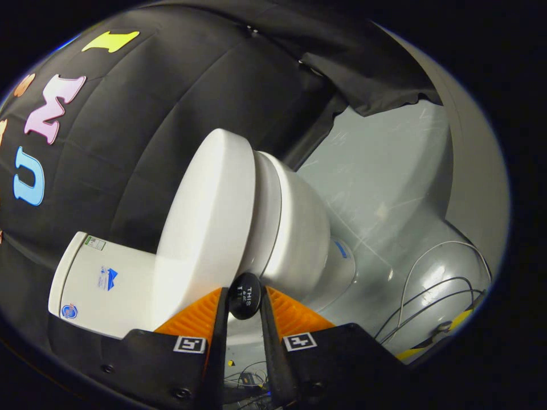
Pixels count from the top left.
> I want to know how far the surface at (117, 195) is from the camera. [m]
Around 0.582 meters.
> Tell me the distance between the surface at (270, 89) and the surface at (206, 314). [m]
Around 0.960 meters.
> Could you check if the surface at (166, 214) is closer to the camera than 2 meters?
Yes.
